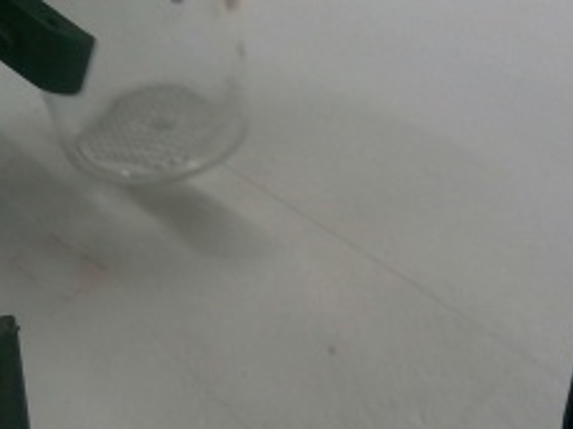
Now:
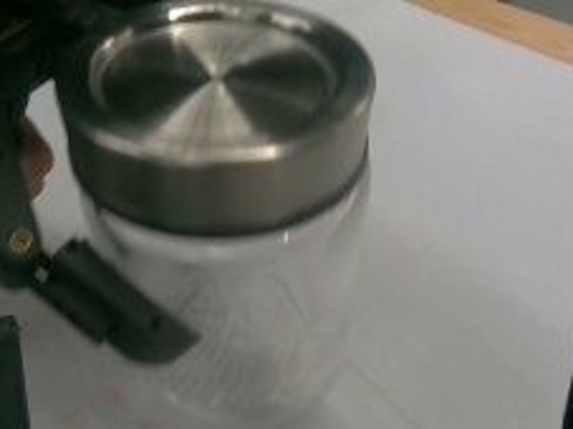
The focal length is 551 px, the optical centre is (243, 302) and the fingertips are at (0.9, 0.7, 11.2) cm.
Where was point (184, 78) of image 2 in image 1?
out of view
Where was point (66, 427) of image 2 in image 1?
[12, 265]
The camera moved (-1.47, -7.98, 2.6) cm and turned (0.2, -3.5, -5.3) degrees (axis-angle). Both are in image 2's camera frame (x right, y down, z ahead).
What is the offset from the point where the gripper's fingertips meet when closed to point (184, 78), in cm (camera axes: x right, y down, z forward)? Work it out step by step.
In image 1: out of view, so can't triangulate
Estimated depth ≈ 12.4 cm
Right of the camera = (x - centre x) · depth / focal length = (184 - 243) · 12.4 / 551 = -1.3 cm
Down from the camera = (y - centre y) · depth / focal length = (78 - 302) · 12.4 / 551 = -5.0 cm
Offset = (right, down, depth) - fingertips = (-1.3, -5.0, 12.4) - (0.9, 0.7, 11.2) = (-2.2, -5.7, 1.2) cm
Between the fingers? no
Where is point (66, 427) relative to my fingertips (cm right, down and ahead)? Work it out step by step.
In image 1: (12, 265)
Lens distortion: small
Without the rotation = (12, 265) rotated by (-0.2, 3.5, 5.3) degrees = (55, 249)
Shift in y = 249 - 427 = -178 px
Pixels from centre = 249 - 302 = -53 px
Depth = (focal length · move down - pixels from centre · move ahead) / shift = (551 · (-7.98) - (-53) · 2.6) / (-178) = (-4396.98 - (-137.8)) / (-178) = -4259.18 / (-178) = 23.9 cm
Right of the camera = (x - centre x) · depth / focal length = (66 - 243) · 23.9 / 551 = -7.7 cm
Down from the camera = (y - centre y) · depth / focal length = (427 - 302) · 23.9 / 551 = 5.4 cm
Offset = (right, down, depth) - fingertips = (-7.7, 5.4, 23.9) - (0.9, 0.7, 11.2) = (-8.6, 4.7, 12.7) cm
Between the fingers? no
